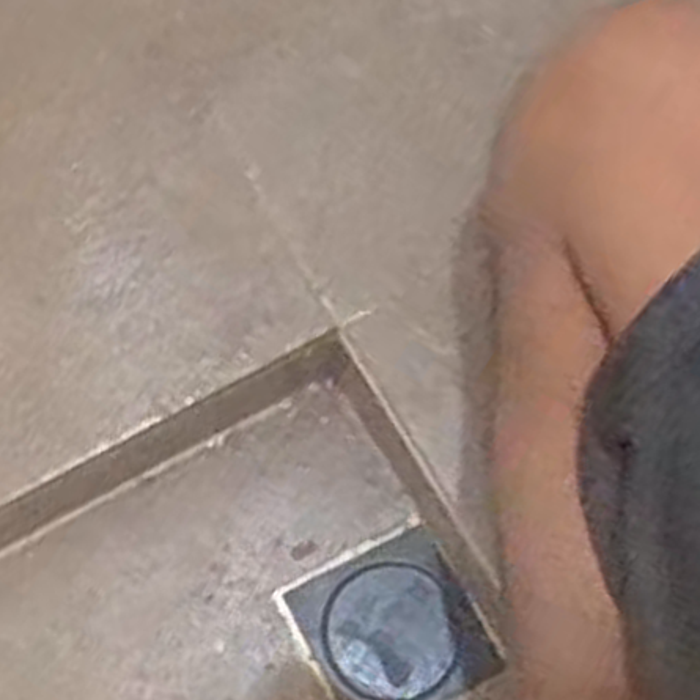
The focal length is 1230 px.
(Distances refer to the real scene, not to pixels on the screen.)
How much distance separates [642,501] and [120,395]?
0.291m

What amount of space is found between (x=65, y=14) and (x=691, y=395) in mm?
441

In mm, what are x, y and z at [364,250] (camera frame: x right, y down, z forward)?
(7, -56, 702)

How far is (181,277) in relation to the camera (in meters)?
0.682

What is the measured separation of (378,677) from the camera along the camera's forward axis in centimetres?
71.0

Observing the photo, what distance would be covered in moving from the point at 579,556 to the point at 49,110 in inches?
15.85

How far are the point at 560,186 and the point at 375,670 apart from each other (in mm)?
323

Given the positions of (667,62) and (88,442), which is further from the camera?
(88,442)

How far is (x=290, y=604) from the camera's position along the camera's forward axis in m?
0.719

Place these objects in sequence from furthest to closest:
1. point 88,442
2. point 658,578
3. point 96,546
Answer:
1. point 96,546
2. point 88,442
3. point 658,578

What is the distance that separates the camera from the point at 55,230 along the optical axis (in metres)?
0.686

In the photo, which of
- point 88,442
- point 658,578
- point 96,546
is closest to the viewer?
point 658,578

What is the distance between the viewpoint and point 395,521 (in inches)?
29.26

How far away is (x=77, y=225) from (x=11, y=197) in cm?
4.4

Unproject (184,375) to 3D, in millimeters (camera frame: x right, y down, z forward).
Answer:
(-90, 14, 666)

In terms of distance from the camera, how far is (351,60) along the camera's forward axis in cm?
73.8

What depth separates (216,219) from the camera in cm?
69.7

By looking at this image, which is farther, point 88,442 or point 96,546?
point 96,546

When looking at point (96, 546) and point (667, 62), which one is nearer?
point (667, 62)

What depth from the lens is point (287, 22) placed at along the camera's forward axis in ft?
2.414

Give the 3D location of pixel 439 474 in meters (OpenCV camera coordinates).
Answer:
(0.048, 0.068, 0.670)

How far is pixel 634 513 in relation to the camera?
50.0 cm

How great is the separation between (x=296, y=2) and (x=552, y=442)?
34.5 centimetres
